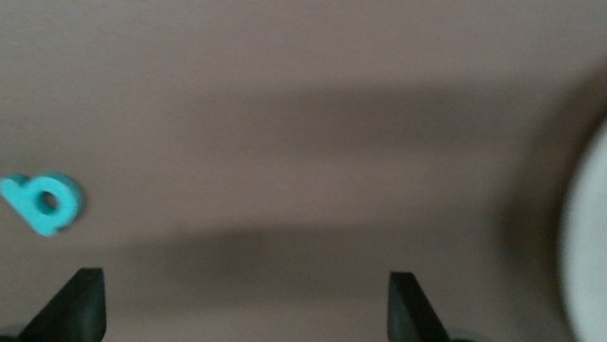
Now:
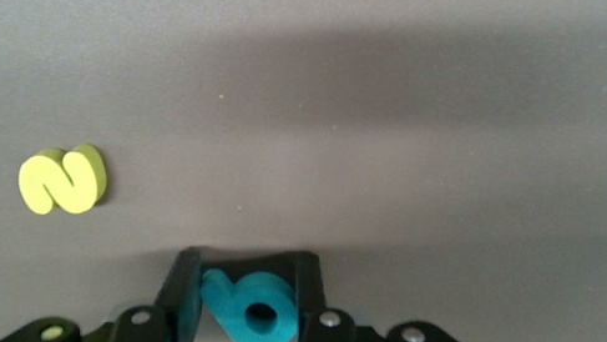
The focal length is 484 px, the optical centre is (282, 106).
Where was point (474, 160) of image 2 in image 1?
[194, 91]
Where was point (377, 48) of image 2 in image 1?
[121, 11]
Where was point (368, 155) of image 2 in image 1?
[120, 87]
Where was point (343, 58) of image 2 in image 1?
[98, 17]
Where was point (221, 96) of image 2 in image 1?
[14, 43]
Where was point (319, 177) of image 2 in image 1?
[86, 103]
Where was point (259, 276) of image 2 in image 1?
[44, 176]
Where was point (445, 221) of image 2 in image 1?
[178, 136]
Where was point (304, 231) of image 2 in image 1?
[78, 144]
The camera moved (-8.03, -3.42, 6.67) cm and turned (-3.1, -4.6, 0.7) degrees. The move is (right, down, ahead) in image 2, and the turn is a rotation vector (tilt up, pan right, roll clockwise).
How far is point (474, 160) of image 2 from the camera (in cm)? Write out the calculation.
In image 1: (194, 91)
Lens distortion: small
Without the rotation = (194, 91) rotated by (3.1, 4.6, -0.7) degrees = (233, 66)
Disparity in x = 233 - 474 = -241 px
Pixels from centre = 233 - 282 = -49 px
Depth = (focal length * move right - pixels from centre * move ahead) / disparity = (484 * (-8.03) - (-49) * 6.67) / (-241) = (-3886.52 - (-326.83)) / (-241) = -3559.69 / (-241) = 14.8 cm
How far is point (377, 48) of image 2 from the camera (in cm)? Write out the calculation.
In image 1: (121, 11)
Lens distortion: small
Without the rotation = (121, 11) rotated by (3.1, 4.6, -0.7) degrees = (160, -12)
Disparity in x = 160 - 377 = -217 px
Pixels from centre = 160 - 282 = -122 px
Depth = (focal length * move right - pixels from centre * move ahead) / disparity = (484 * (-8.03) - (-122) * 6.67) / (-217) = (-3886.52 - (-813.74)) / (-217) = -3072.78 / (-217) = 14.2 cm
